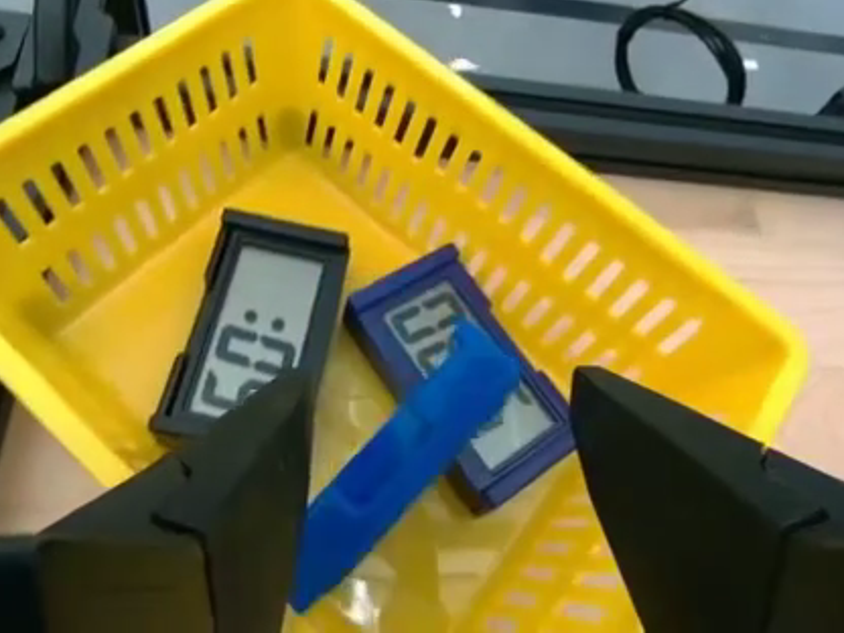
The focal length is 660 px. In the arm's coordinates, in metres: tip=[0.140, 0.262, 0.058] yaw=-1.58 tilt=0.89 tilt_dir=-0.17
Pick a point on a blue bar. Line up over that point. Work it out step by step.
Blue bar: pixel (404, 461)
Going straight down, the gripper lands at: (414, 422)
Gap right in the picture ≈ -0.001 m
Gap up in the picture ≈ -0.007 m
Picture right, in the arm's axes = (cos(yaw), sin(yaw)) = (cos(-1.58), sin(-1.58)) = (-0.009, -1.000)
Picture up, in the arm's axes = (-sin(yaw), cos(yaw)) = (1.000, -0.009)
Move = gap right × picture right + gap up × picture up = -0.001 × (-0.009, -1.000) + (-0.007) × (1.000, -0.009) = (-0.007, 0.001) m
Goal = tip + move = (0.140, 0.262) + (-0.007, 0.001) = (0.133, 0.263) m
Distance to move = √((-0.007)² + 0.001²) = 0.007 m
Lined up before moving (within 0.02 m)? 0.007 < 0.02, so yes
